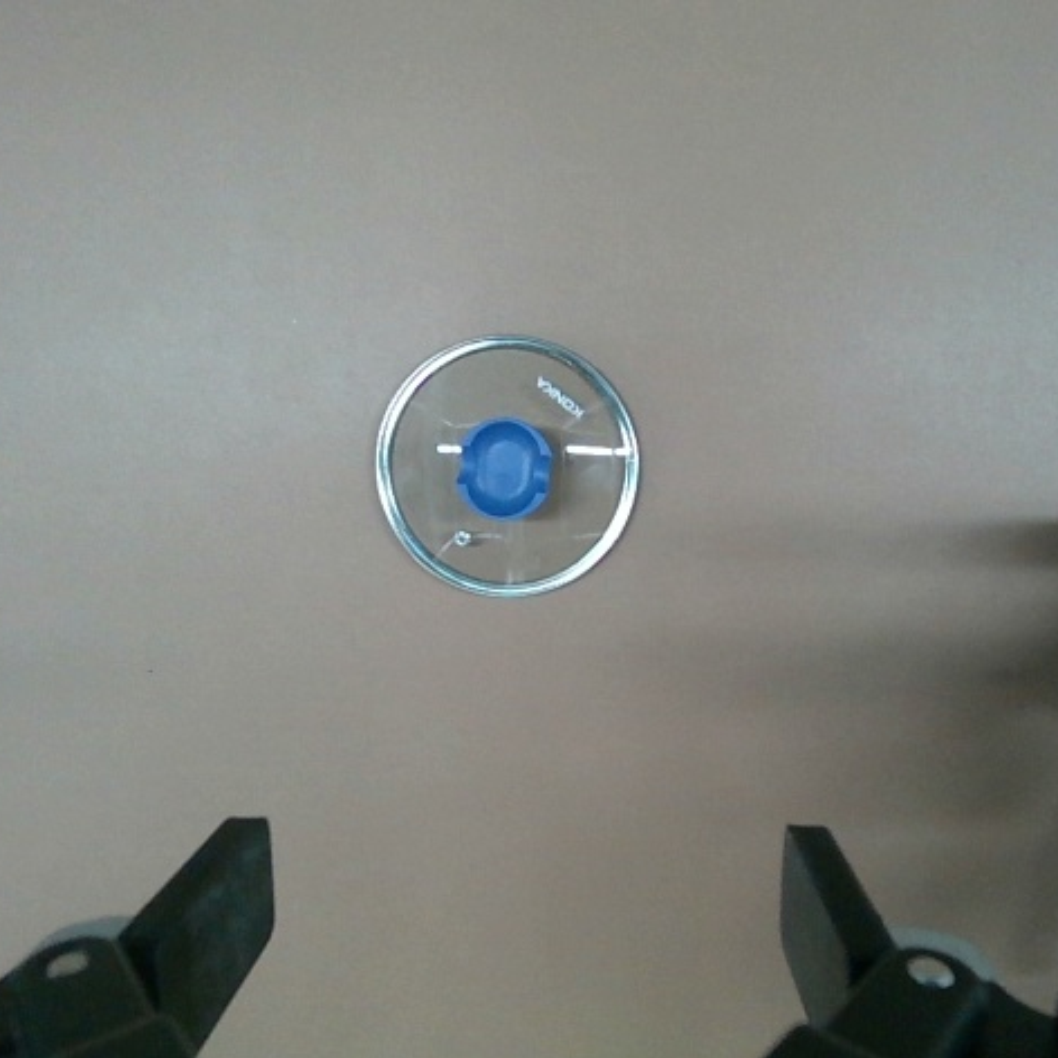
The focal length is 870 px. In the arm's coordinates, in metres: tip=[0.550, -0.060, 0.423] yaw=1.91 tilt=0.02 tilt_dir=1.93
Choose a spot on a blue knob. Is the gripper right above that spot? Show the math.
Blue knob: pixel (503, 480)
Going straight down, the gripper lands at: (554, 585)
Error right in the image ~ -0.028 m
Error up in the image ~ 0.071 m
Image right, in the arm's axes = (cos(yaw), sin(yaw)) = (cos(1.91), sin(1.91)) = (-0.333, 0.943)
Image up, in the arm's axes = (-sin(yaw), cos(yaw)) = (-0.943, -0.333)
Move = error right * image right + error up * image up = -0.028 * (-0.333, 0.943) + 0.071 * (-0.943, -0.333) = (-0.058, -0.050) m
Goal = tip + move = (0.550, -0.060) + (-0.058, -0.050) = (0.492, -0.110) m
Distance to move = sqrt((-0.058)**2 + (-0.050)**2) = 0.077 m
Lined up (within 0.02 m)? 0.077 >= 0.02, so no
